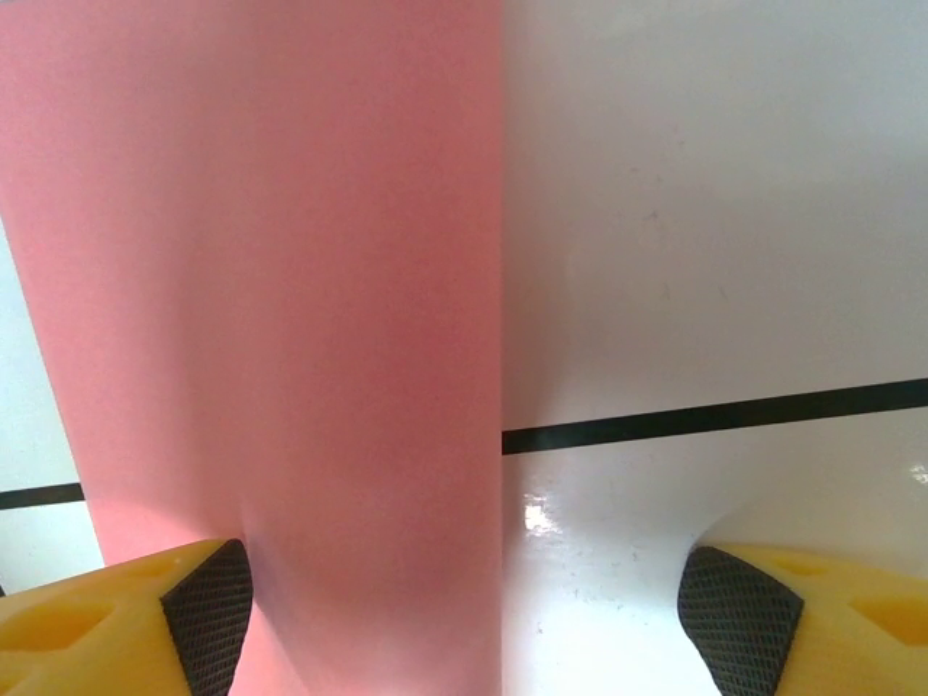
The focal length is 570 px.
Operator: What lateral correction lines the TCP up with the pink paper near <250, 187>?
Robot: About 0.032 m left, I think.
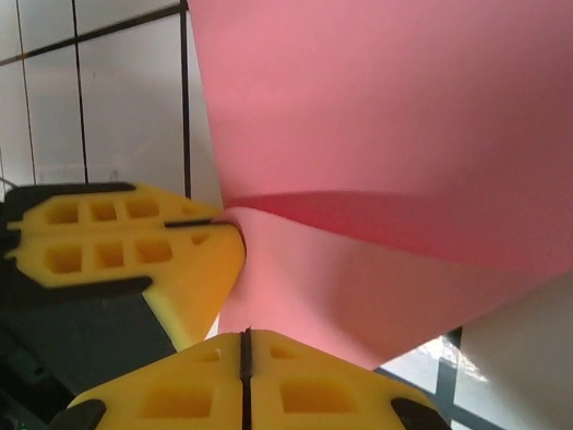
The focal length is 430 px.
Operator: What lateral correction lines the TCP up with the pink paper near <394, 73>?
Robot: About 0.032 m right, I think.
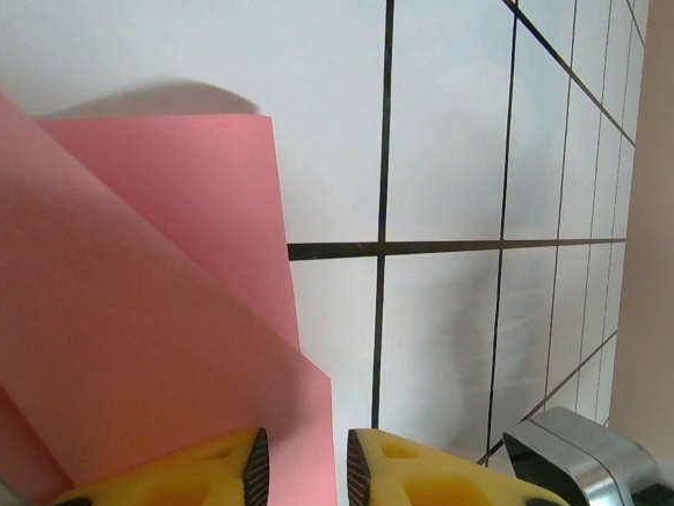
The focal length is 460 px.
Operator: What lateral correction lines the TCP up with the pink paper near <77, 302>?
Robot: About 0.033 m left, I think.
